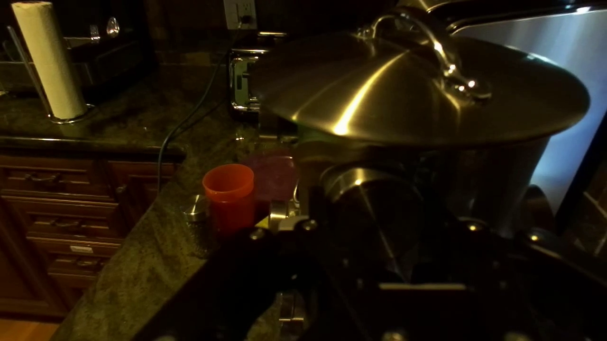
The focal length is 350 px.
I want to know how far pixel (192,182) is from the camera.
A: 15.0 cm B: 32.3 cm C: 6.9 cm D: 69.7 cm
D
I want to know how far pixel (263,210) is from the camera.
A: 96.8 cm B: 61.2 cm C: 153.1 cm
B
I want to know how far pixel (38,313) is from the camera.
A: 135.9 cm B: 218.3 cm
A
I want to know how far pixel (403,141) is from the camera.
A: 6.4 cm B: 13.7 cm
B
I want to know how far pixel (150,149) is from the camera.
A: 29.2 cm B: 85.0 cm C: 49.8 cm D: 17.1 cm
B
